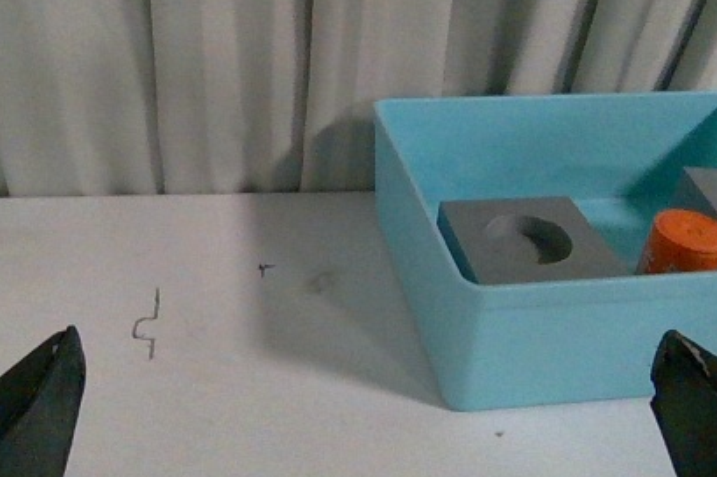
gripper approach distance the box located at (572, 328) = 210 mm.
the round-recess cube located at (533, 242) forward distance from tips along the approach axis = 293 mm.
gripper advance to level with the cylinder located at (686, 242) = 272 mm.
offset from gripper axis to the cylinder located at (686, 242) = Right by 232 mm and down by 169 mm.
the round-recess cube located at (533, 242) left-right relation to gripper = Right.
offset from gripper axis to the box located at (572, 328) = Right by 143 mm and down by 182 mm.
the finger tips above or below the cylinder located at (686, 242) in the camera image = Below.
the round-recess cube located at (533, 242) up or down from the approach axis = Down.
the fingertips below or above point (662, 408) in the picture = Above.
